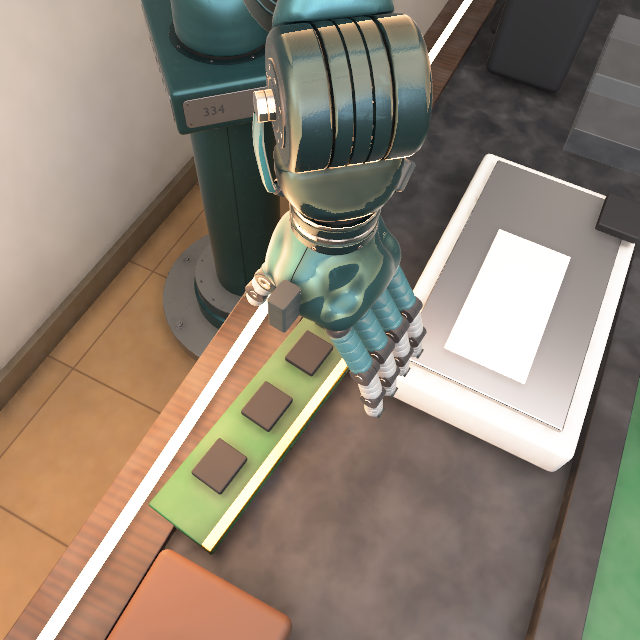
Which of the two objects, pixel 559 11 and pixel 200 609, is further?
pixel 559 11

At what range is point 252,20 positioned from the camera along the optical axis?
84.6 centimetres

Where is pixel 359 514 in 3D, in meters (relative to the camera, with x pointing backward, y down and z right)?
(-0.586, 0.198, 0.040)

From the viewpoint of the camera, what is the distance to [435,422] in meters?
0.641

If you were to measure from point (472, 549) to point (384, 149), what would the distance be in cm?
43.6

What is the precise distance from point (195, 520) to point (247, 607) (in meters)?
0.115

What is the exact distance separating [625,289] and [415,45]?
567 mm

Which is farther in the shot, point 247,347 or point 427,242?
point 427,242

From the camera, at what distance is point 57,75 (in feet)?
3.868

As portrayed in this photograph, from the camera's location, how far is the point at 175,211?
5.815 feet

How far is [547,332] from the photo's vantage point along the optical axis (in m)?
0.634

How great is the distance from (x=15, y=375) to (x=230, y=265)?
0.601 metres

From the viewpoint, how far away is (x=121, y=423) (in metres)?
1.409

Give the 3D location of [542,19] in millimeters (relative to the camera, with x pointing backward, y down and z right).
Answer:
(-862, -450, 333)

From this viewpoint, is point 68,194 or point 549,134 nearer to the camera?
point 549,134

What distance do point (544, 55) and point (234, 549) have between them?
0.843 metres

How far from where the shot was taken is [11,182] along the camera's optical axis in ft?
3.880

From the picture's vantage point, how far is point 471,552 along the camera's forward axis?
570mm

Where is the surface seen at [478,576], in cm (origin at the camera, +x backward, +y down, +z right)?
(-55.9, 24.9, 15.4)

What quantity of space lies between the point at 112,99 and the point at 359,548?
1.206 meters

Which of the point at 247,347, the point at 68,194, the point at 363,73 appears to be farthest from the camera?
the point at 68,194

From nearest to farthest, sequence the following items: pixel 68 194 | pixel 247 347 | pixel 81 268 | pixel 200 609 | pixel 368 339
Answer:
pixel 368 339, pixel 200 609, pixel 247 347, pixel 68 194, pixel 81 268

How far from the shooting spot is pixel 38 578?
1222mm
